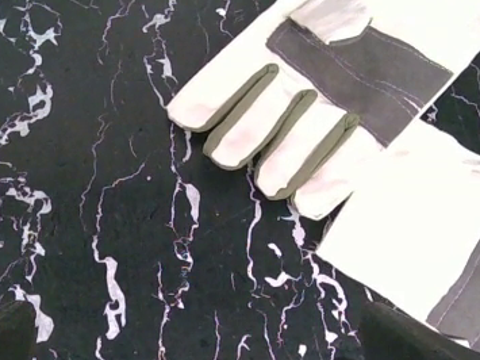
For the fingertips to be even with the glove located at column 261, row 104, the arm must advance 22.9 cm.
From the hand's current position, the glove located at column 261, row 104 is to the right.
